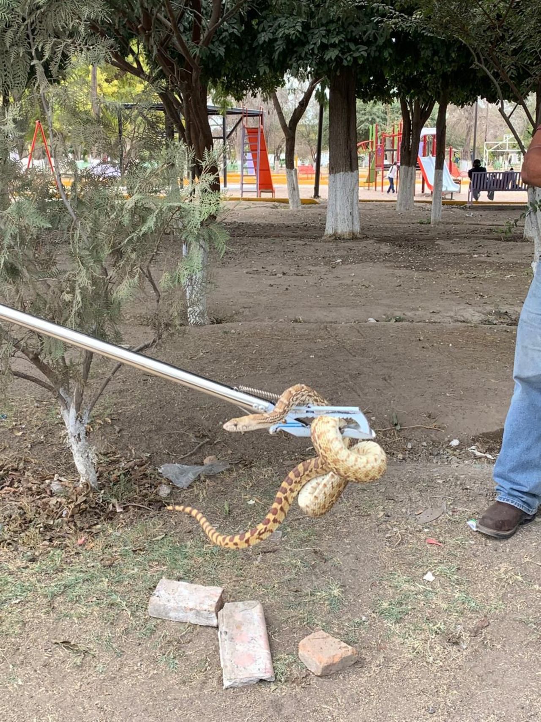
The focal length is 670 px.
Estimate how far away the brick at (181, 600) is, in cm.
256.6
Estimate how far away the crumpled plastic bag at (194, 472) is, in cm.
363.1
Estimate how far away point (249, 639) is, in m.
2.387
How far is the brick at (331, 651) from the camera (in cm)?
235.9
